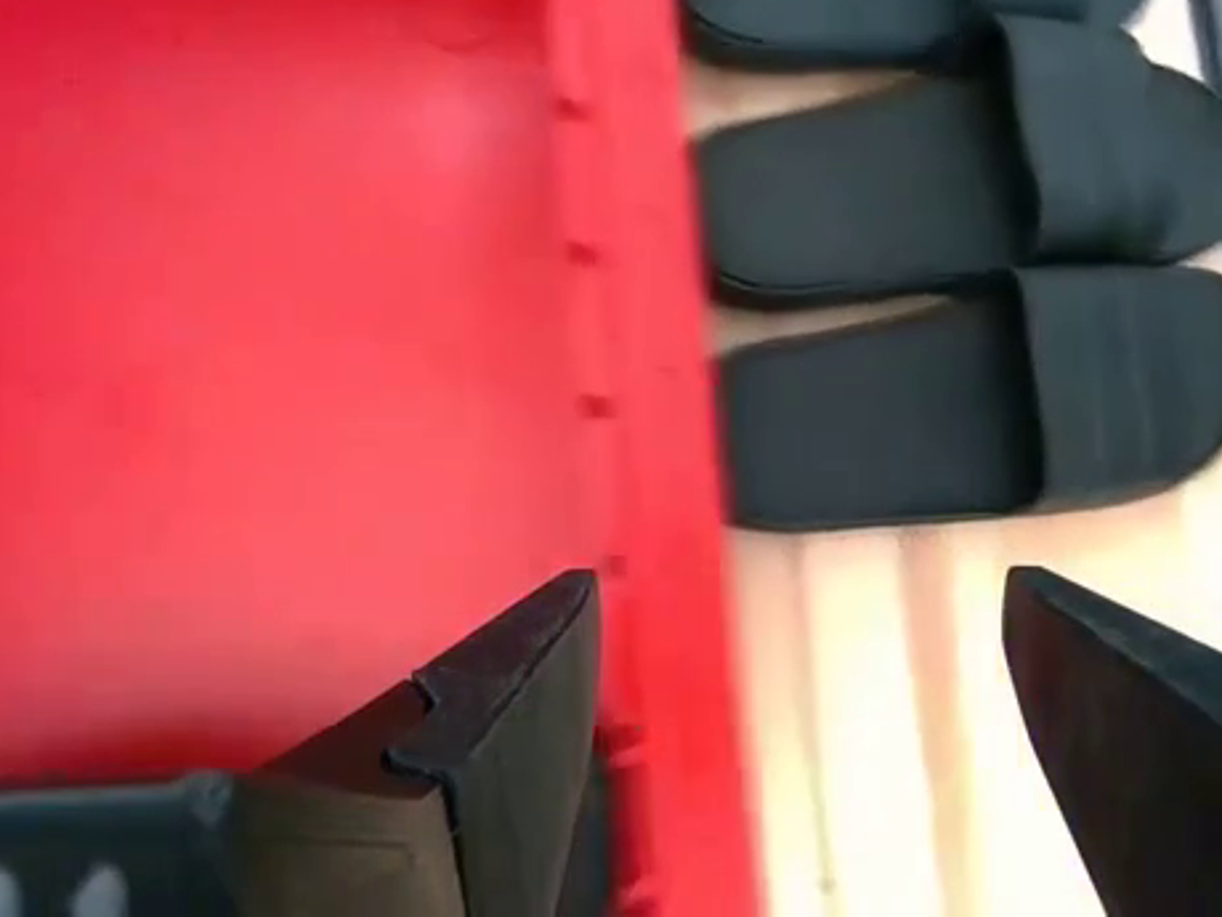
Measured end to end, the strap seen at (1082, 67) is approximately 10.2 cm.
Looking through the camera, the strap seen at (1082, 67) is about 36.0 cm away.
